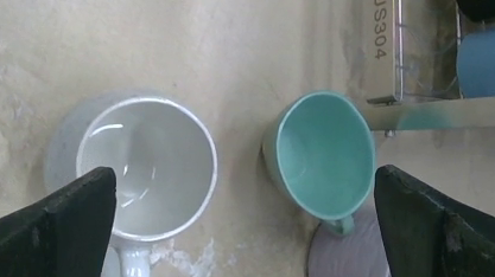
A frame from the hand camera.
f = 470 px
If you edit the photo so the white cup at x=159, y=149 and the teal cup at x=319, y=156 trade places, would the teal cup at x=319, y=156 then be on the right or left of the white cup at x=159, y=149?
Answer: Left.
To guard the white cup at x=159, y=149 against a sideways collision with the teal cup at x=319, y=156, on which side of the white cup at x=159, y=149 should a bumper go, left or right?
Answer: Right.
